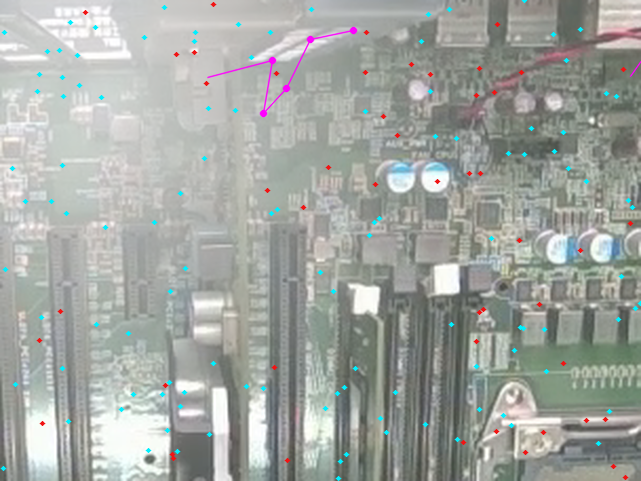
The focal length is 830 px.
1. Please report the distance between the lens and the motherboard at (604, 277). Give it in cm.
Along the camera's viewing axis, the motherboard at (604, 277) is 25.4 cm out.
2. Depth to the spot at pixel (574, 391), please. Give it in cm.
The spot at pixel (574, 391) is at a depth of 25.7 cm.
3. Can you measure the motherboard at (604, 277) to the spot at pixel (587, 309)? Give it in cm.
Measured in 3D, the distance from the motherboard at (604, 277) to the spot at pixel (587, 309) is 1.0 cm.
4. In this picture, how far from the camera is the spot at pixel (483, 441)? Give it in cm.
The depth of the spot at pixel (483, 441) is 25.2 cm.
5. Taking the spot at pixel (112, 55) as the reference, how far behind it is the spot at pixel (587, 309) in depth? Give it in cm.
From the viewpoint, the spot at pixel (587, 309) is farther than the spot at pixel (112, 55) by approximately 3.7 cm.
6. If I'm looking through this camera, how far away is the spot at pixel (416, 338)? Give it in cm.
The distance from the camera to the spot at pixel (416, 338) is 24.3 cm.
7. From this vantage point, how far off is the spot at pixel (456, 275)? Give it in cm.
The spot at pixel (456, 275) is at a depth of 22.7 cm.
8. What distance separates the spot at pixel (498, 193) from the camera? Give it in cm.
The spot at pixel (498, 193) appears at a camera distance of 24.5 cm.
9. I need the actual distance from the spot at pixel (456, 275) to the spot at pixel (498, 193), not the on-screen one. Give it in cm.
The direct distance between the spot at pixel (456, 275) and the spot at pixel (498, 193) works out to 3.2 cm.
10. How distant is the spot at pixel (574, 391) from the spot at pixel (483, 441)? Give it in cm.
In the real scene, the spot at pixel (483, 441) and the spot at pixel (574, 391) are separated by 3.0 cm, point to point.
